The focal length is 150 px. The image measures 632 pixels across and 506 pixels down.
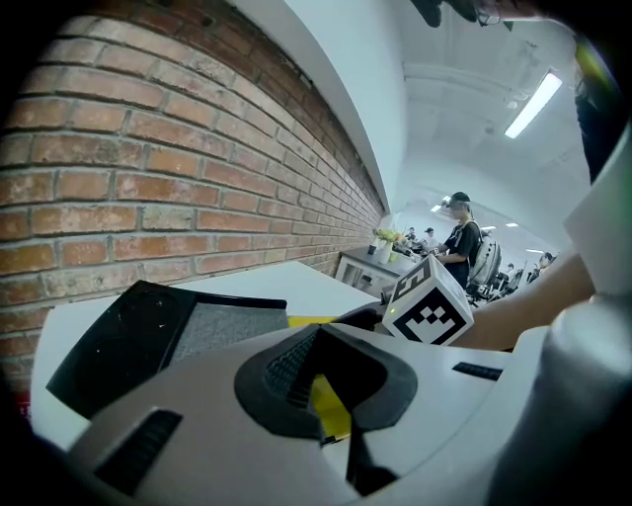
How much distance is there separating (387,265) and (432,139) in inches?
110.06

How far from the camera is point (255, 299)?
0.732ft

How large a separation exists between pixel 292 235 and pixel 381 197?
1.47 meters

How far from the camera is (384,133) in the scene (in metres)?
0.81

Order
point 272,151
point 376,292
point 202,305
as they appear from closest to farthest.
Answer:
point 202,305 → point 272,151 → point 376,292

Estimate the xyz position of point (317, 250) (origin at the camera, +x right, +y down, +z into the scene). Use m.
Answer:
(0.003, -0.008, 0.852)

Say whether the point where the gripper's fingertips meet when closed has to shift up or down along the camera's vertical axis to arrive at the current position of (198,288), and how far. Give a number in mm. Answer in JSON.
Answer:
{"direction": "down", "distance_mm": 36}

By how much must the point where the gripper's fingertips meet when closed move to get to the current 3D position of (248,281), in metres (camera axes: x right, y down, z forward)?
(-0.209, 0.033, 0.301)

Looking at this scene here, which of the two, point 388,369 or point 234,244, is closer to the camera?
point 388,369

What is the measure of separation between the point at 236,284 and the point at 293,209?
13.57 inches

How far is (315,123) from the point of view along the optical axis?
1.569 feet

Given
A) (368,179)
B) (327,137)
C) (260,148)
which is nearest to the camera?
(260,148)

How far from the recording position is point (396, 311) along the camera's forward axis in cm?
12.1

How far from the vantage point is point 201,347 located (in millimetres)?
125

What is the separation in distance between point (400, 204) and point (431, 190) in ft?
2.10

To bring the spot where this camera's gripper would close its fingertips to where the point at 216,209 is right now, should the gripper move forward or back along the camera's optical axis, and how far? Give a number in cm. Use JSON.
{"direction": "forward", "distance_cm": 21.1}

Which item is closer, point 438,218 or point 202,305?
point 202,305

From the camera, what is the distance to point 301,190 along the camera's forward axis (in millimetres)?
566

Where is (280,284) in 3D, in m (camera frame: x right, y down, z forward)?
(-0.111, 0.100, 0.450)

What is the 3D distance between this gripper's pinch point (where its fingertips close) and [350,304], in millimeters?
358

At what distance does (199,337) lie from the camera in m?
0.14

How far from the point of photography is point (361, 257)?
1188 mm

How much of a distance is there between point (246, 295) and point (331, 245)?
0.73m

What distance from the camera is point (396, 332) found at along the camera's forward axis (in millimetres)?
119

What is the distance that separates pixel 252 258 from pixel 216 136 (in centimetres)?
35.9

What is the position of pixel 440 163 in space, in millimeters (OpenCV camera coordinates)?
(2225, -1588, 1987)

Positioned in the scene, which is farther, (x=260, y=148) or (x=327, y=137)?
(x=327, y=137)
